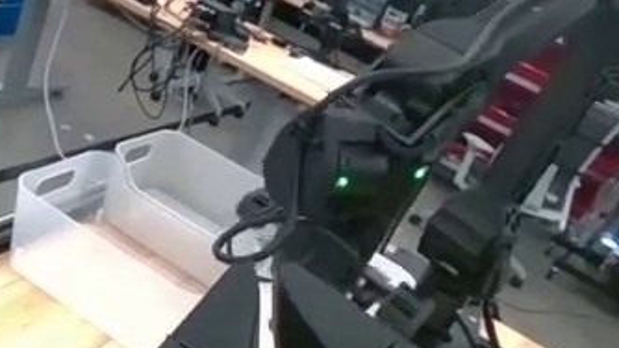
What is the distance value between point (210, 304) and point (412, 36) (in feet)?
1.342

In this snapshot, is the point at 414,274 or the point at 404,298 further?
the point at 414,274

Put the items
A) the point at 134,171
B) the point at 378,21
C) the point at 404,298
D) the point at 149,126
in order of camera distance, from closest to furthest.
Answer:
the point at 404,298, the point at 134,171, the point at 149,126, the point at 378,21

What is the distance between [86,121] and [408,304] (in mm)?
2711

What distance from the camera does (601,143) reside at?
3.337m

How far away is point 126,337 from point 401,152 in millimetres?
258

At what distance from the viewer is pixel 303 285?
94 mm

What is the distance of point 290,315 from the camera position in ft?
0.287

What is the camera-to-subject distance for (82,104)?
119.14 inches

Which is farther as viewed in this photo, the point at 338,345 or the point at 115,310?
the point at 115,310

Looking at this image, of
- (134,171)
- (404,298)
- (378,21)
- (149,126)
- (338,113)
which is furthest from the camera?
(378,21)

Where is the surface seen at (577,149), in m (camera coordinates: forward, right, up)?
(3.368, 1.366, 0.126)

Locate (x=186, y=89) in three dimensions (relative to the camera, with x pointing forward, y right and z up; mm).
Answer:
(3107, -653, 442)

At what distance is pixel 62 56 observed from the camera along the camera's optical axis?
350.5 cm

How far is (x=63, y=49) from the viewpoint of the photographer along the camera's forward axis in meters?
3.607

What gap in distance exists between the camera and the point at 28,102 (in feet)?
9.070

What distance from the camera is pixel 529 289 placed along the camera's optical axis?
3468mm

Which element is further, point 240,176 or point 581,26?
point 240,176

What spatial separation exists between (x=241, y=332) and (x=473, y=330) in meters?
0.675

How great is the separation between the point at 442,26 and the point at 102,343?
14.13 inches

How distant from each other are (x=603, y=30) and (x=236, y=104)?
3305 mm

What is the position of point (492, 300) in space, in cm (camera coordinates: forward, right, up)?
(68.3, 19.3, -13.8)

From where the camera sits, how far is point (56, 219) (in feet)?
1.479
